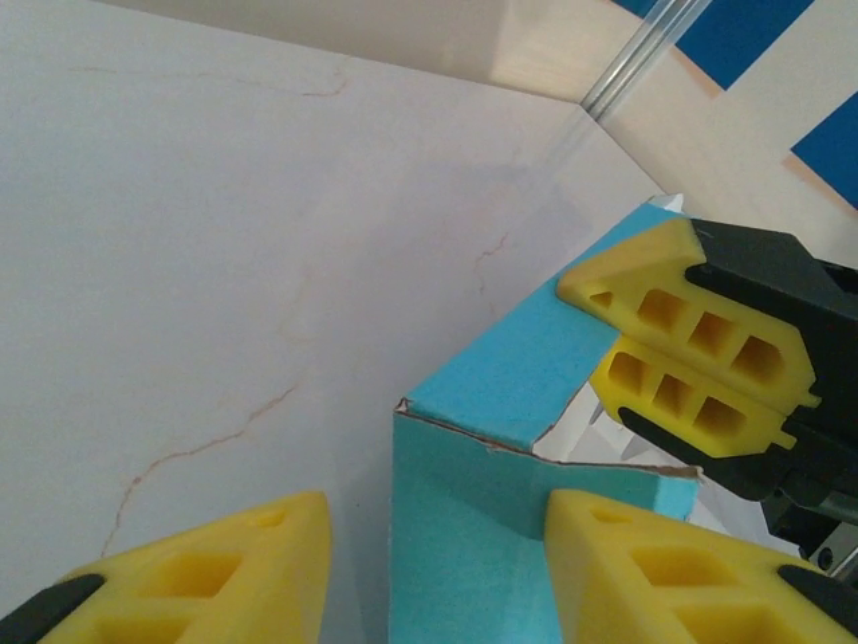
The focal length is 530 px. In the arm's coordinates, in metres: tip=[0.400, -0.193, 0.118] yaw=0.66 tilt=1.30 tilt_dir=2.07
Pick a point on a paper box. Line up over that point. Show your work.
Paper box: at (469, 573)
Going straight down, the gripper lands at: (393, 553)
Gap right in the picture ≈ 0.015 m
Gap up in the picture ≈ -0.002 m
Picture right, in the arm's axes = (cos(yaw), sin(yaw)) = (cos(0.66), sin(0.66)) = (0.790, 0.613)
Picture up, in the arm's axes = (-sin(yaw), cos(yaw)) = (-0.613, 0.790)
Move = gap right × picture right + gap up × picture up = 0.015 × (0.790, 0.613) + (-0.002) × (-0.613, 0.790) = (0.013, 0.008) m
New position = tip + move = (0.400, -0.193) + (0.013, 0.008) = (0.413, -0.185) m
Distance to move = √(0.013² + 0.008²) = 0.015 m
Already lined up (within 0.02 m)? 0.015 < 0.02, so yes
